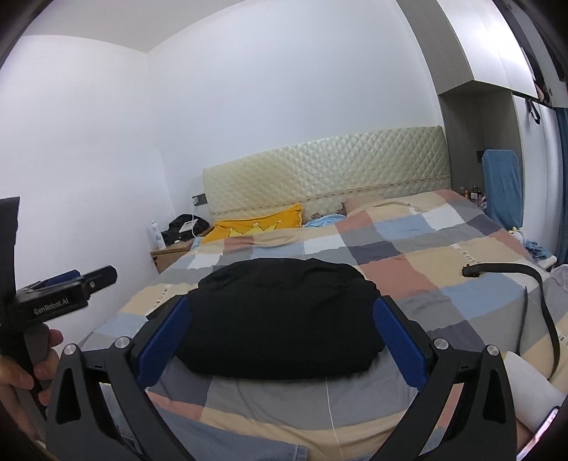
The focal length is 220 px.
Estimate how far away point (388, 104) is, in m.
1.164
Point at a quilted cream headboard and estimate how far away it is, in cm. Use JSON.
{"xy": [399, 162], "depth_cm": 119.1}
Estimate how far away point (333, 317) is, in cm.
37.9
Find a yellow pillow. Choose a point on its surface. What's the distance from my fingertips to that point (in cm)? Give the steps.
Where the fingertips would meet: at (283, 294), depth ~ 12.9 cm
Yellow pillow: at (288, 218), depth ~ 129.7 cm
Ahead = object depth - fingertip depth = 129.7 - 12.9 = 116.8 cm
Right of the fingertips ~ 4.4 cm
Down from the fingertips ~ -12.8 cm
Total distance = sqrt(ahead**2 + right**2 + down**2) = sqrt(116.8**2 + 4.4**2 + (-12.8)**2) = 117.6 cm
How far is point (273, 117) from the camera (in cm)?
138.3
